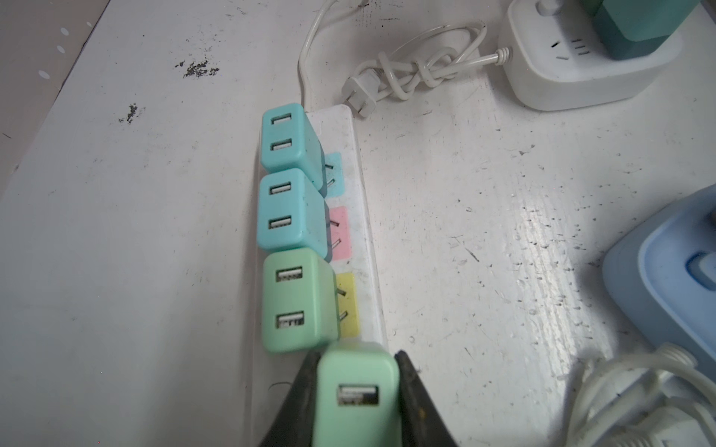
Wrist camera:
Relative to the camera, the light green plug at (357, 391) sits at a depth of 7.6cm.
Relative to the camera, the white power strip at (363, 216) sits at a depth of 16.7cm.
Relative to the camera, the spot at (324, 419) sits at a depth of 7.3cm.
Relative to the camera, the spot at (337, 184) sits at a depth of 17.7cm.
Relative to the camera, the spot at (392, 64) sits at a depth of 21.3cm.
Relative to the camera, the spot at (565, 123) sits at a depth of 19.4cm.
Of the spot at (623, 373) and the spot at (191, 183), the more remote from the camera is the spot at (191, 183).
